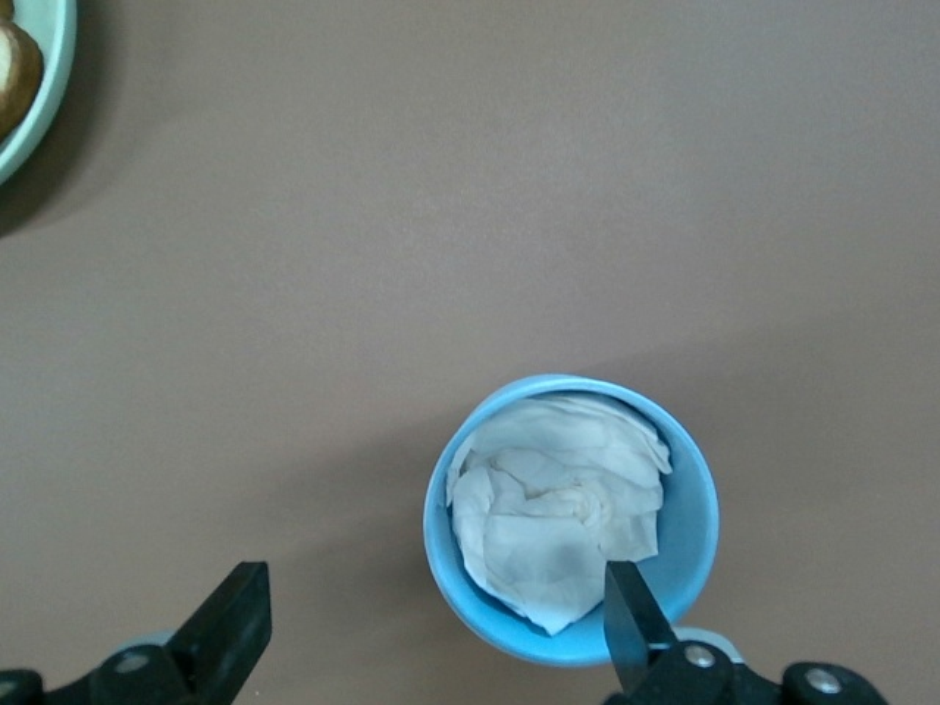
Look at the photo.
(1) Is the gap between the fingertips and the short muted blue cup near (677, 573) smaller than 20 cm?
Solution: yes
